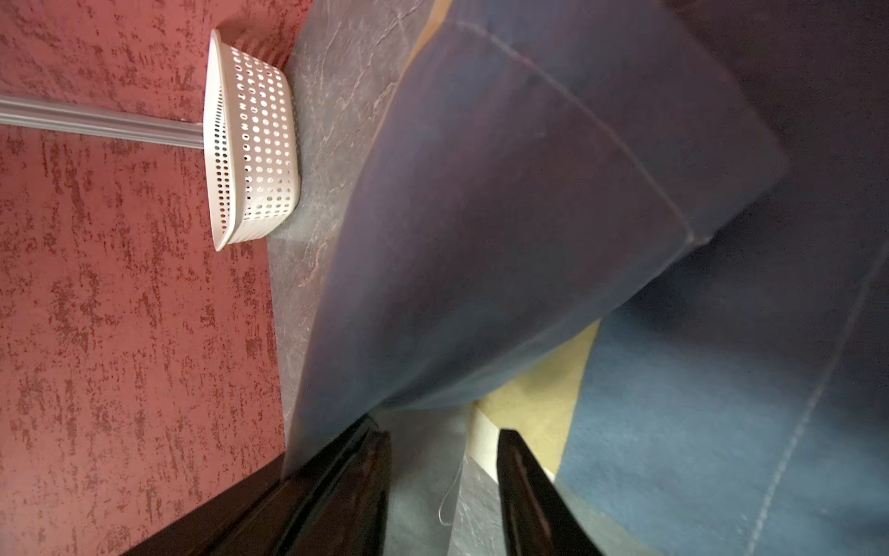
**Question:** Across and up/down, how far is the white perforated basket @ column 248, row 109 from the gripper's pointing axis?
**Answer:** left: 241 millimeters; up: 86 millimeters

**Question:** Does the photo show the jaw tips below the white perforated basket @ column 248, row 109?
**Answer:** yes

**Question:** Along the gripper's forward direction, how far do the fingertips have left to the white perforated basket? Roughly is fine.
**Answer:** 368 millimeters

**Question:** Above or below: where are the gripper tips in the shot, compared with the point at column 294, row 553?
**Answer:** above

